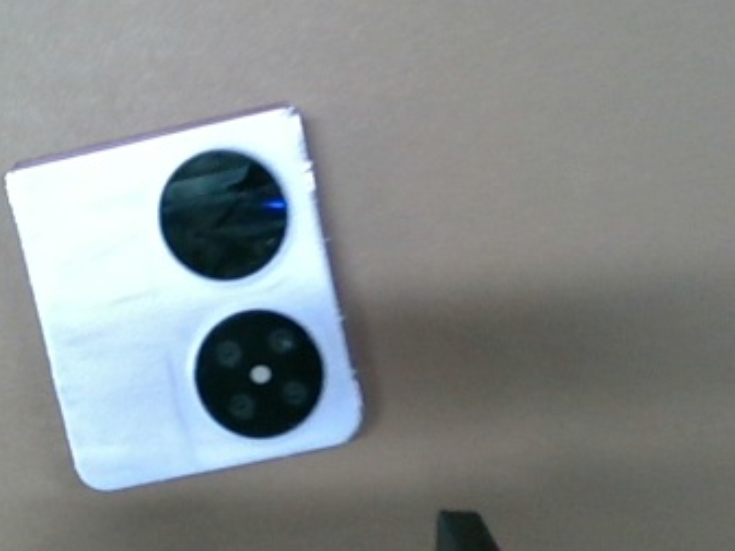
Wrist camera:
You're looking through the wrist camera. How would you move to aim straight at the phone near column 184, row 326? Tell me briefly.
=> About 0.00 m to the left and 0.03 m up.
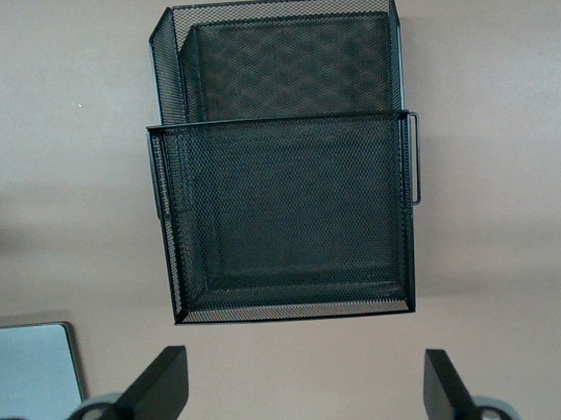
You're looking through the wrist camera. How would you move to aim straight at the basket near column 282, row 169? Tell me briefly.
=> About 0.06 m to the left and 0.07 m up.
